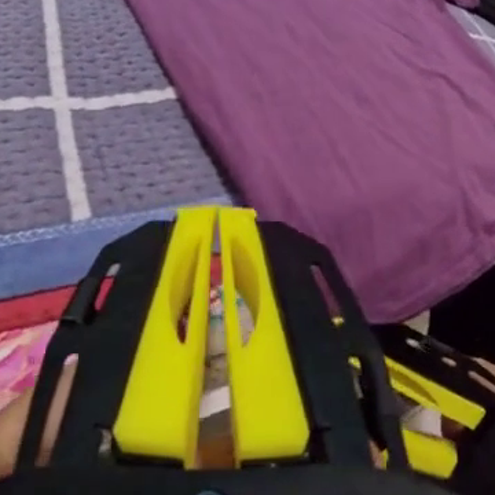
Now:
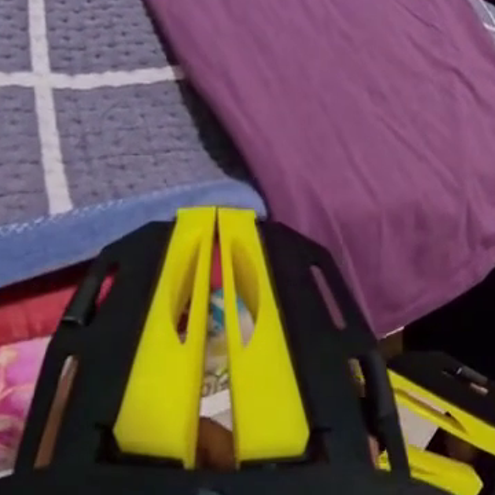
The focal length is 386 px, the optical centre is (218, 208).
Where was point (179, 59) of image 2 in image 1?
[178, 84]
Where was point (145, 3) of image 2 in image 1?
[146, 38]
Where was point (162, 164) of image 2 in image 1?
[168, 171]
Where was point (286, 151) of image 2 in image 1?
[280, 154]
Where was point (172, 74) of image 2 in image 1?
[173, 94]
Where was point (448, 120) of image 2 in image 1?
[438, 121]
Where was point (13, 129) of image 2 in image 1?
[37, 143]
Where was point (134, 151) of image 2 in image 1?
[143, 159]
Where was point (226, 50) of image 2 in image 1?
[220, 72]
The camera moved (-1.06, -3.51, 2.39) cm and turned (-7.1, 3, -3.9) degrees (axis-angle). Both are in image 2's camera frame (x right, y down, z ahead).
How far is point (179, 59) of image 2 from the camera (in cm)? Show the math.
In image 1: (178, 84)
Lens distortion: too large to triangulate
Depth ≈ 26.0 cm
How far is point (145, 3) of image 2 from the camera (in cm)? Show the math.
In image 1: (146, 38)
Lens distortion: too large to triangulate
Depth ≈ 27.1 cm
